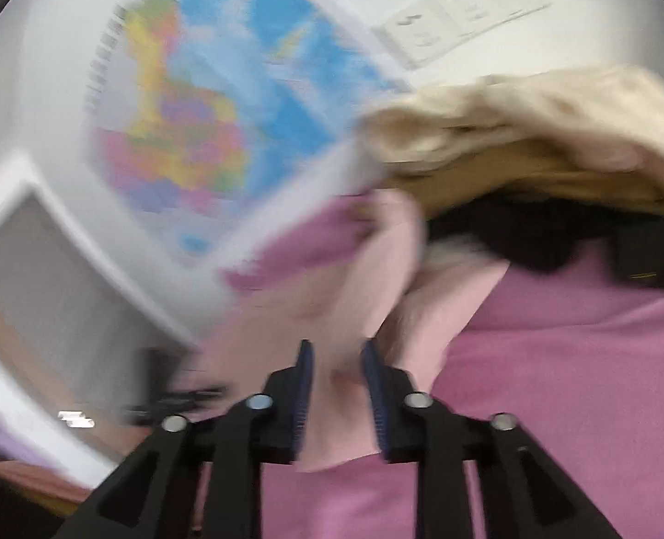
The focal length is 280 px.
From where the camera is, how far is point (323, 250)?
627mm

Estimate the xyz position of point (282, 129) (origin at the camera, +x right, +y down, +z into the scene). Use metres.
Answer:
(-0.092, -0.258, 0.477)

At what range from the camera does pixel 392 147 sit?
350mm

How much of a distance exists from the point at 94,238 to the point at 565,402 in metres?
1.924

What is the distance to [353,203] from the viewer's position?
1.737 feet

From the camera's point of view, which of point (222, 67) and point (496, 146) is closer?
point (496, 146)

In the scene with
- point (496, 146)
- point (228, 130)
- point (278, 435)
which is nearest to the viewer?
point (278, 435)

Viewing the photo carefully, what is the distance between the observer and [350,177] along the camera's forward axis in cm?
51.4

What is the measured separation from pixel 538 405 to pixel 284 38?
53.3 cm

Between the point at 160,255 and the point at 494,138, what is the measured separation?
46.20 inches

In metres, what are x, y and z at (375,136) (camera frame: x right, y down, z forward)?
(0.064, -0.199, 0.390)

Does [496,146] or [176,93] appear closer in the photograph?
[496,146]

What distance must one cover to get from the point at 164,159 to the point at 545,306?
0.826 meters

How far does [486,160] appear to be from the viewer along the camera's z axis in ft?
0.724

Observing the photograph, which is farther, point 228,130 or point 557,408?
point 228,130

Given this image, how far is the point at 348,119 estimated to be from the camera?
1.423 ft

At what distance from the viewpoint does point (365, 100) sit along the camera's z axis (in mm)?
399

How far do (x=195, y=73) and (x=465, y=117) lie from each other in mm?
489

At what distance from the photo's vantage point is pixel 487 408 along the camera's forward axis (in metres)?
0.164

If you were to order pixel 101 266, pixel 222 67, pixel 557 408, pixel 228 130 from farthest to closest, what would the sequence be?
pixel 101 266 → pixel 228 130 → pixel 222 67 → pixel 557 408

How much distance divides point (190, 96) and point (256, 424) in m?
0.622

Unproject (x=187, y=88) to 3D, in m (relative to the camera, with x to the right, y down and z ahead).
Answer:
(-0.295, -0.373, 0.443)

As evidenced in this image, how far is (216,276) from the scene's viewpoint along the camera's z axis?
0.957m
